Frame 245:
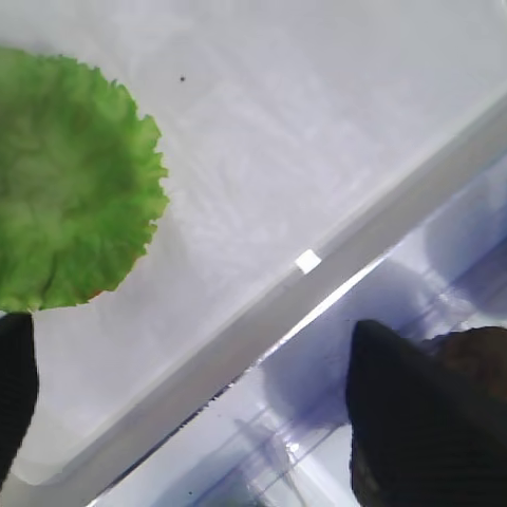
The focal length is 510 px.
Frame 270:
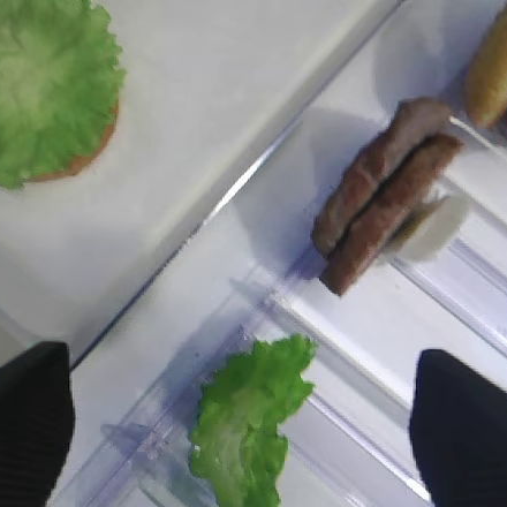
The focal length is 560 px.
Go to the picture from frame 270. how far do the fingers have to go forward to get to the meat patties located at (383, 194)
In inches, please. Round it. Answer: 5
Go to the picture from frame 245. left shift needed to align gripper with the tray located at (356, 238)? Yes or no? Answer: No.
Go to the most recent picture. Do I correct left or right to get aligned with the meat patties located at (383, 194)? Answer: right
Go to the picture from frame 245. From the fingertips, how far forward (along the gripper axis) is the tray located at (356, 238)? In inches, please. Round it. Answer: 6
